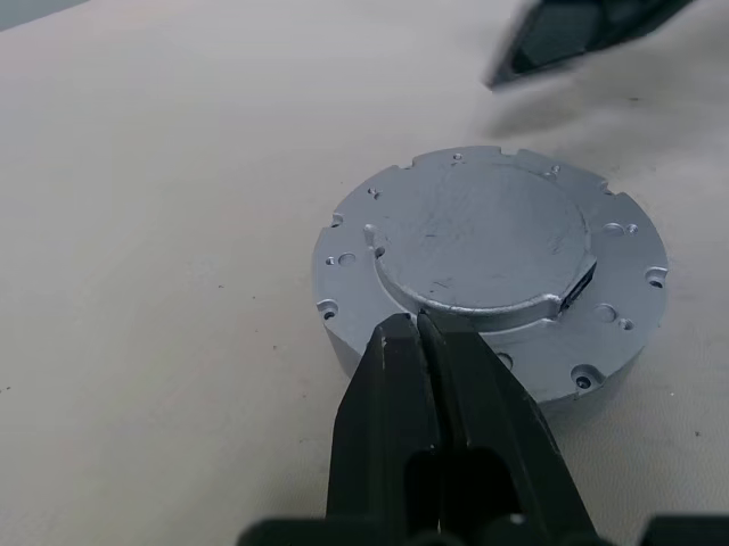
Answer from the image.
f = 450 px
The z-distance from the camera to pixel x=504, y=114 is 210 mm.
Comparing pixel x=583, y=269 and pixel x=212, y=366, the smaller distance from the camera belongs to pixel x=583, y=269.
Pixel x=273, y=304 appears at a camera distance of 153 mm.
From the camera's viewpoint, the closer of pixel x=361, y=317 and pixel x=358, y=191 is pixel x=361, y=317.
A straight line from pixel x=212, y=366 to pixel x=273, y=304 would be 28 mm long.
The actual distance between pixel x=583, y=269 and pixel x=112, y=487 is close to 132 mm.
